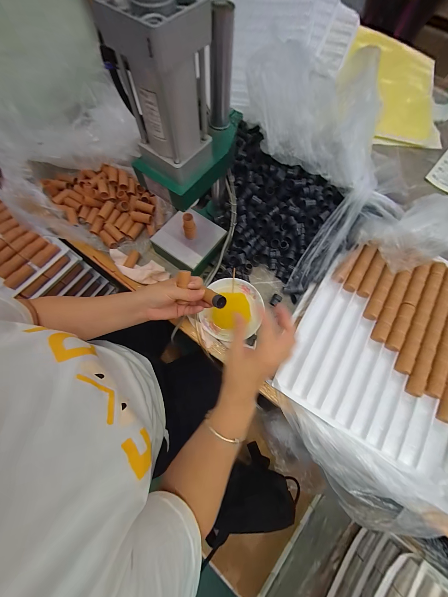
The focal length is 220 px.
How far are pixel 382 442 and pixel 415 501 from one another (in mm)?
75

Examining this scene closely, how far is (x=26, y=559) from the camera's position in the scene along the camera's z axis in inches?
5.05

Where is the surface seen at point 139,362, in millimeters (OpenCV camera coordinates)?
(-168, 127, 428)

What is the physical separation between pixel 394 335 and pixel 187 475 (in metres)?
0.443

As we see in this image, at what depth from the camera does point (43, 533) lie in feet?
0.461

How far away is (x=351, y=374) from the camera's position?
0.415 metres

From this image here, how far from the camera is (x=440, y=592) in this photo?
0.370 metres

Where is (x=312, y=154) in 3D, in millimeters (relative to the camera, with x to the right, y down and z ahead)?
(183, -299, 448)

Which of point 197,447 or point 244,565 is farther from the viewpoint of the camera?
point 244,565

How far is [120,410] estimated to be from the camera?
248 millimetres

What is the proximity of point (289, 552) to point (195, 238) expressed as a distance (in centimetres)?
92.0

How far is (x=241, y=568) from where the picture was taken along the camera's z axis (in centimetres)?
60.8

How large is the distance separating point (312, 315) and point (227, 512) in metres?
0.617

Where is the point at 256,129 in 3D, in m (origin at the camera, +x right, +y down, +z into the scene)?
(0.080, -0.421, 0.536)

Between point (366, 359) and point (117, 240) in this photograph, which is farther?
point (117, 240)

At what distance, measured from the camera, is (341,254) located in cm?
45.7

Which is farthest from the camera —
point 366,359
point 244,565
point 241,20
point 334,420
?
point 244,565

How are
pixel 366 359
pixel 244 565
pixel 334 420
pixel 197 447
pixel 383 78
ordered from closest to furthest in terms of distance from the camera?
pixel 197 447
pixel 334 420
pixel 366 359
pixel 244 565
pixel 383 78

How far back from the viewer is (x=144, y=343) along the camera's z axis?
65.4cm

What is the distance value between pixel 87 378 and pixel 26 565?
0.466 ft

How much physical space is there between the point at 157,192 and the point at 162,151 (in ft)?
0.201

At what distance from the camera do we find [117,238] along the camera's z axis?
50.8cm
